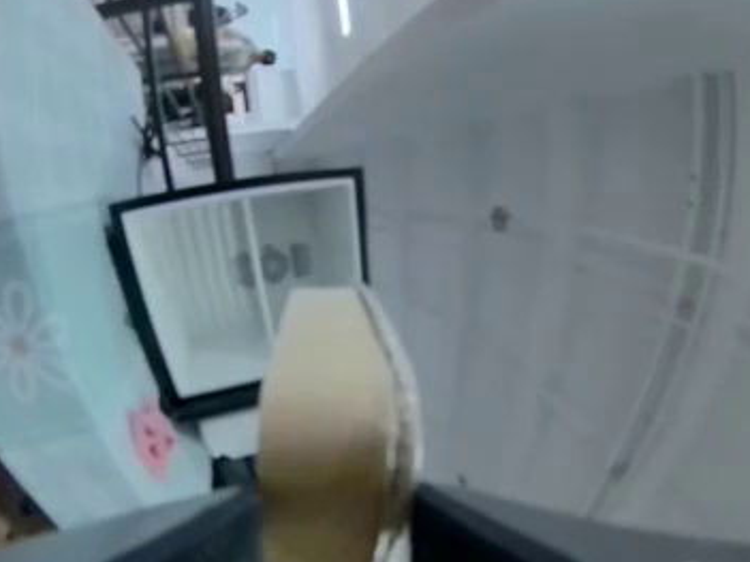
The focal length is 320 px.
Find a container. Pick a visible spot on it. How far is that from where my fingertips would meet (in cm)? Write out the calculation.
Where the fingertips would meet: pixel (355, 476), depth ≈ 11.0 cm
Container: pixel (332, 434), depth ≈ 9.2 cm
Forward = object depth − fingertip depth = 9.2 − 11.0 = -1.8 cm
Right of the fingertips ≈ -0.8 cm
Down from the fingertips ≈ -2.2 cm
Straight-line distance = √(forward² + right² + down²) = √((-1.8)² + (-0.8)² + (-2.2)²) = 3.0 cm
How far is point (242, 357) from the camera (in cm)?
72.6
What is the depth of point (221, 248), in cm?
72.9
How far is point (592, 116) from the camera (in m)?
1.60
